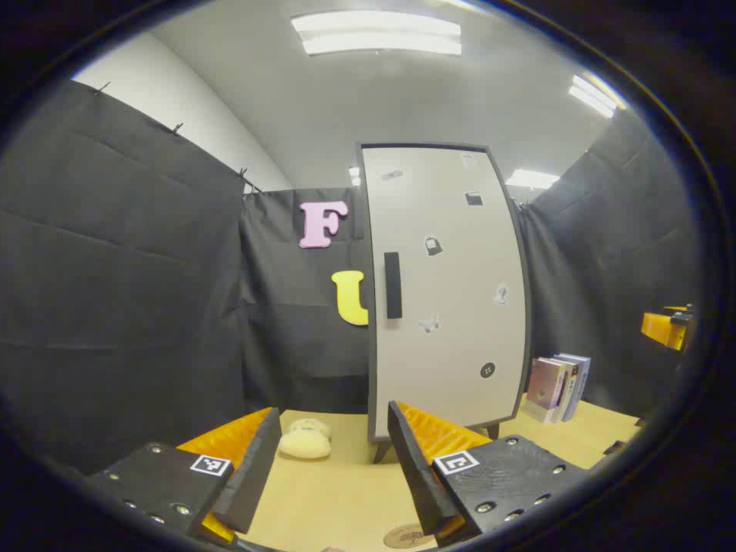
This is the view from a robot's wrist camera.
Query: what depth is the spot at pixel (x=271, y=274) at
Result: 51.6 inches
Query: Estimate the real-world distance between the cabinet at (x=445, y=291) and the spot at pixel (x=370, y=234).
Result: 9.3 inches
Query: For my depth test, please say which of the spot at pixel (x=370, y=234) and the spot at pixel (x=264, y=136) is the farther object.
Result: the spot at pixel (x=264, y=136)
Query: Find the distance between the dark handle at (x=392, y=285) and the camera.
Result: 21.4 inches
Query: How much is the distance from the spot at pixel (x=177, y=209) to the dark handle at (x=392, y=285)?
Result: 43.9 inches
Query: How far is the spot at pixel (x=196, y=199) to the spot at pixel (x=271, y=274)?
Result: 26.0 inches
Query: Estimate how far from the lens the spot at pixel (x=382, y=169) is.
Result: 25.0 inches
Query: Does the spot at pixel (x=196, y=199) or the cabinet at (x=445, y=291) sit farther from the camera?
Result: the spot at pixel (x=196, y=199)
